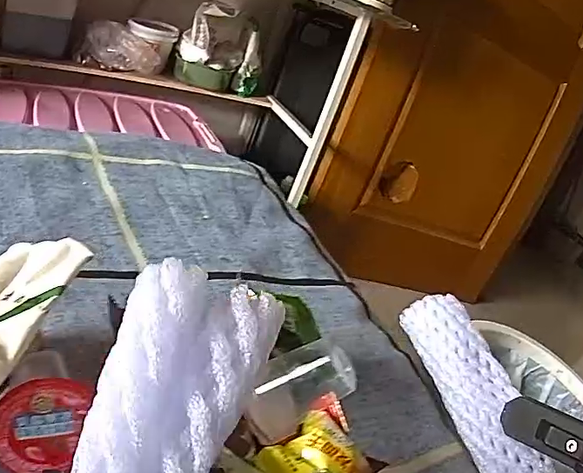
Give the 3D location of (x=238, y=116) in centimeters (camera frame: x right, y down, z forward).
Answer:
(-13.3, -33.8, 147.8)

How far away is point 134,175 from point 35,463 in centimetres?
28.9

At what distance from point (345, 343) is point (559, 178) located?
2.962 metres

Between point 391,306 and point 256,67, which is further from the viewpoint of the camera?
point 391,306

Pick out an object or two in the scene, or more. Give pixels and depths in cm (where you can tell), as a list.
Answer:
- white foam net sleeve [167, 397]
- wooden door [490, 43]: 129.6 cm
- loaded metal shelf [185, 81]: 125.8 cm

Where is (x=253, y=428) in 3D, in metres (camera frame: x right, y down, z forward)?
(-0.014, 0.080, 0.215)

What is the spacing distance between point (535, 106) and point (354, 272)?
76.3cm

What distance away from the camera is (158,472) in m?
0.100

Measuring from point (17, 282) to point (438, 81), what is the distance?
4.273 feet

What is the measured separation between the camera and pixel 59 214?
336mm

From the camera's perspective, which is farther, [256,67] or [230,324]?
[256,67]

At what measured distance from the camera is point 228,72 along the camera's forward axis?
1289mm

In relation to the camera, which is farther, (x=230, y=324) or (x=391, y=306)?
(x=391, y=306)

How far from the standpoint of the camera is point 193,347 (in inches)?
4.68

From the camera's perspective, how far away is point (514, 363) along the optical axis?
48.0cm

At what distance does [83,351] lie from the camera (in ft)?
0.790

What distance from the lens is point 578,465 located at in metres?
0.190

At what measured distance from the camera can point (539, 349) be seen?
48.0 cm
